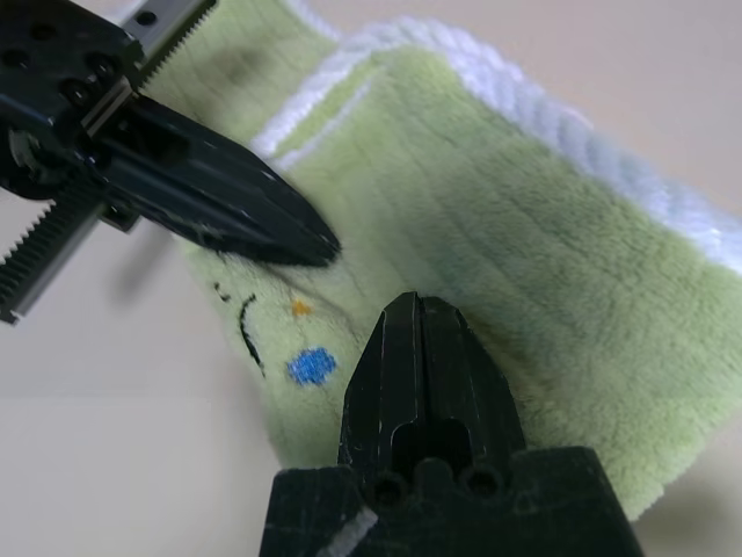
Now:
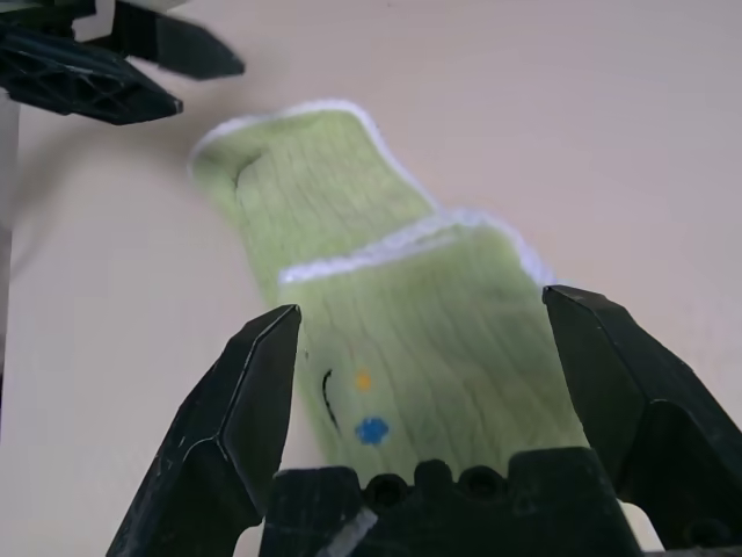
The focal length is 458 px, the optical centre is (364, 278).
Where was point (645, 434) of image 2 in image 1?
on the gripper
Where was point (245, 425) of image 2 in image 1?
on the gripper
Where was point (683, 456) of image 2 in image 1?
on the gripper
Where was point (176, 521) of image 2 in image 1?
on the gripper
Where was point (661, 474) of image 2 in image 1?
on the gripper
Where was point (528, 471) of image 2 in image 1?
on the gripper
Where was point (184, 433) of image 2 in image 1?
on the gripper
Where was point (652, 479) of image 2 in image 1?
on the gripper
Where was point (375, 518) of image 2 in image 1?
on the gripper
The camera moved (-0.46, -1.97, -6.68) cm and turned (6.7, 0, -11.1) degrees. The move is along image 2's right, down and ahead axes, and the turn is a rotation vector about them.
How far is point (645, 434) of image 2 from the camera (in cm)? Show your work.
Match in image 1: it moves with the camera, so can't triangulate
Depth ≈ 7.8 cm
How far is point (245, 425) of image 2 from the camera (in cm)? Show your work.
Match in image 1: it moves with the camera, so can't triangulate
Depth ≈ 8.6 cm
